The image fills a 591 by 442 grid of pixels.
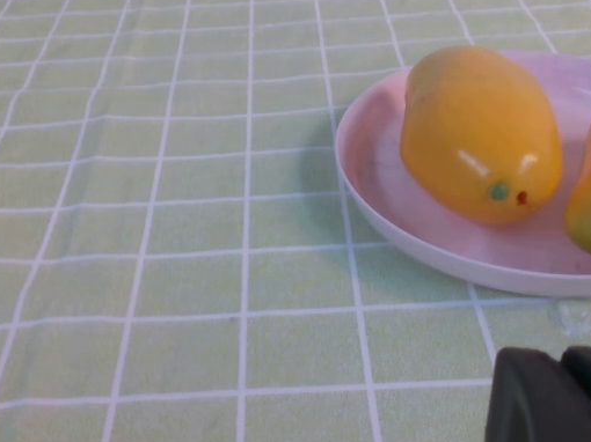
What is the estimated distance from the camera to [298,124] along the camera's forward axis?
41.0cm

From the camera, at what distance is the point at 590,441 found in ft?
0.273

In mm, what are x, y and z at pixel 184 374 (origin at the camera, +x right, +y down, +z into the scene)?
(-44, 61, 273)

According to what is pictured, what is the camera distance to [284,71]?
46.1 centimetres

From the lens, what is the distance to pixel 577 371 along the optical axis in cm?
10.1

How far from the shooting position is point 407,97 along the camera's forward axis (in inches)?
13.66

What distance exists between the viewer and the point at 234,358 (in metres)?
0.278

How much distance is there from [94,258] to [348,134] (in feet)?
0.473

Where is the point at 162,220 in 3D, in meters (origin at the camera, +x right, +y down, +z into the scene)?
(-0.066, 0.000, 0.348)

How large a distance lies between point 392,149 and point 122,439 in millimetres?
209

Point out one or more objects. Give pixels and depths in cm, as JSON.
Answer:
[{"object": "mangoes", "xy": [480, 133], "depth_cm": 29.3}, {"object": "pink plate", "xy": [377, 186], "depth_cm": 35.4}]

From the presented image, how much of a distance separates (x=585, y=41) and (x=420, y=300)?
10.42 inches

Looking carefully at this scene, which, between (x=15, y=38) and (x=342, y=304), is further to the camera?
(x=15, y=38)

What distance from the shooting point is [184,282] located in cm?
31.3

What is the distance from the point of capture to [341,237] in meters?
0.331

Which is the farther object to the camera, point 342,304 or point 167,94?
point 167,94

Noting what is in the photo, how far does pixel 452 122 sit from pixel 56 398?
0.196m

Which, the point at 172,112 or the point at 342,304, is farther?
the point at 172,112
